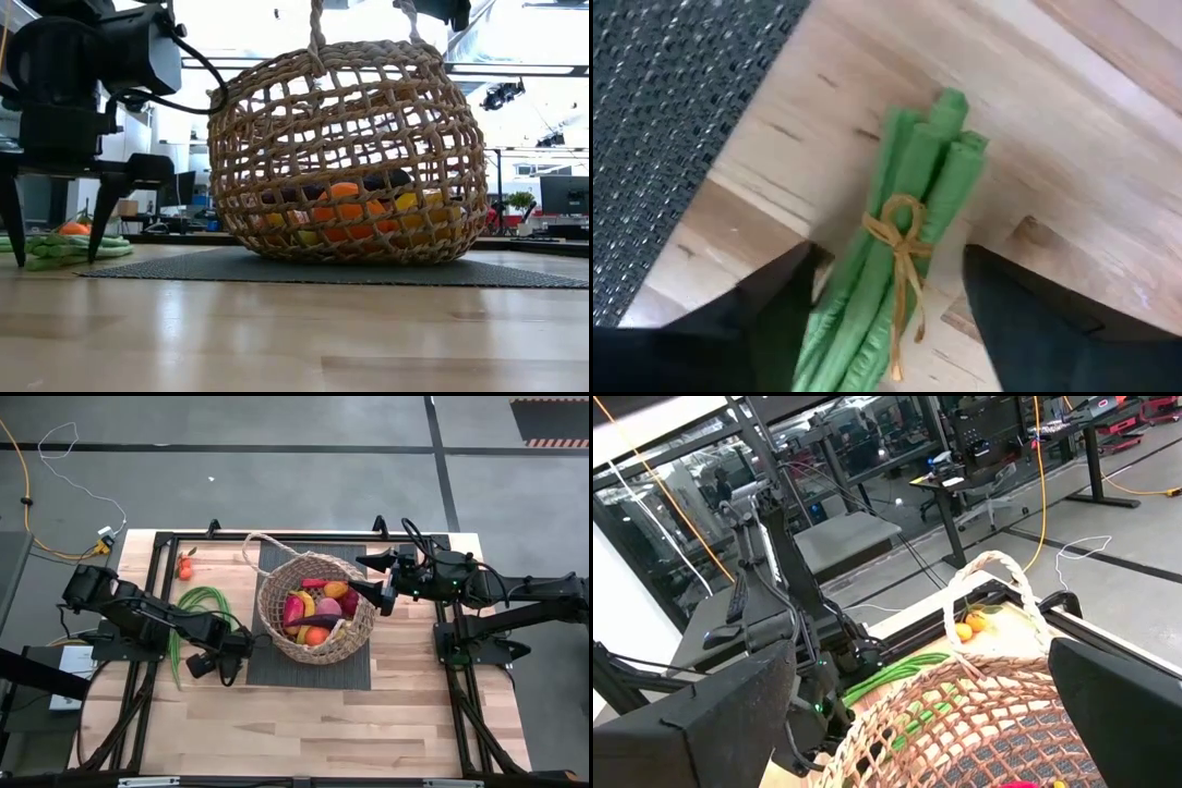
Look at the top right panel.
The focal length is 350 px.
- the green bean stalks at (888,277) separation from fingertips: 1.0 centimeters
